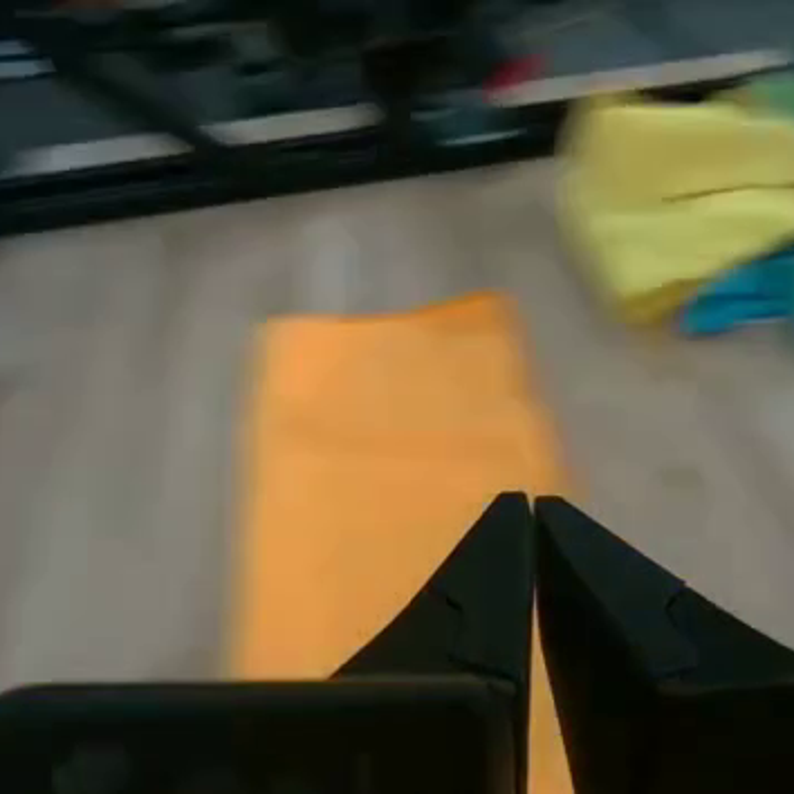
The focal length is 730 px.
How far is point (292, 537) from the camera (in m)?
0.331
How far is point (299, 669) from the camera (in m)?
0.281
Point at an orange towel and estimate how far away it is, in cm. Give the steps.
Location: (393, 469)
Endpoints: (241, 486), (559, 486)
Apparent size = 559 - 241 = 318 px
True size ~ 15.6 cm
Distance = focal length * true size / apparent size = 730 * 15.6 / 318 = 35.8 cm
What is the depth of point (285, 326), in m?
0.460
